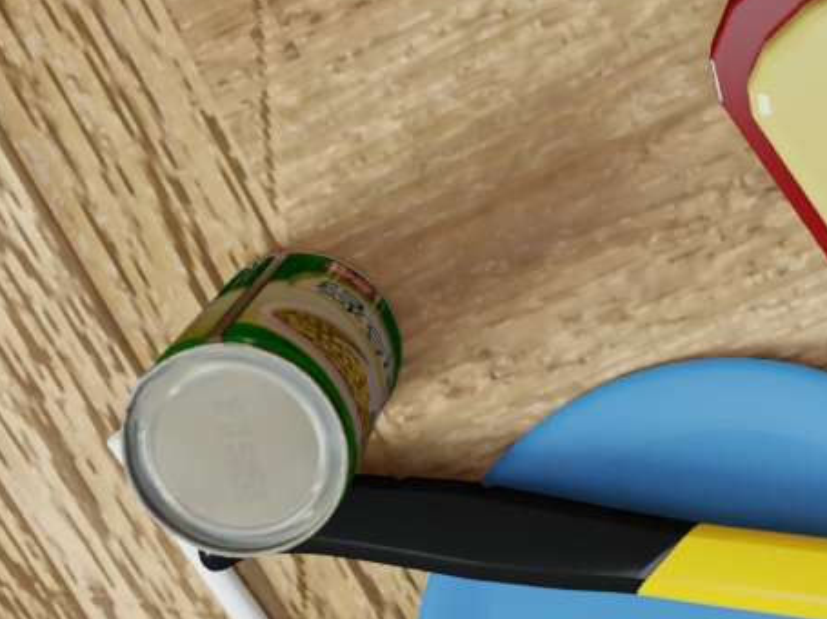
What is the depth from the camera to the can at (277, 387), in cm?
52.9
